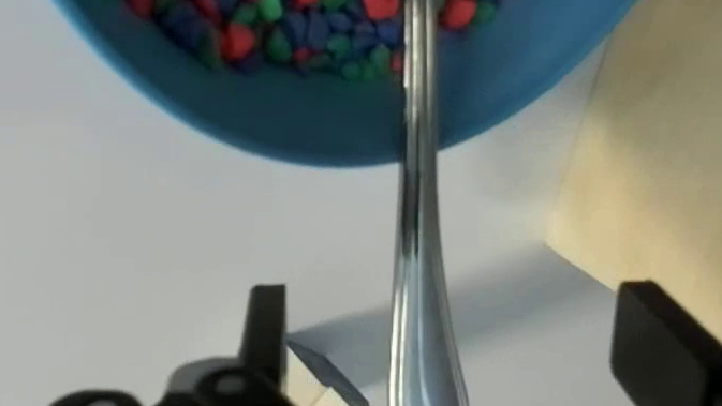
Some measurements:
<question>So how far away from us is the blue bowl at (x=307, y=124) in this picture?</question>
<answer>0.175 m.</answer>
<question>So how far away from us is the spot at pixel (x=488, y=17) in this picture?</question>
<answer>0.208 m.</answer>
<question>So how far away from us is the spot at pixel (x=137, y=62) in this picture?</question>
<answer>0.140 m.</answer>
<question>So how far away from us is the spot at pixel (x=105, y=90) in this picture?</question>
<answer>0.203 m.</answer>
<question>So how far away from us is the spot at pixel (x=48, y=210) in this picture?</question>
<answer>0.209 m.</answer>
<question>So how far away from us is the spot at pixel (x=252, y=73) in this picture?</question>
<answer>0.175 m.</answer>
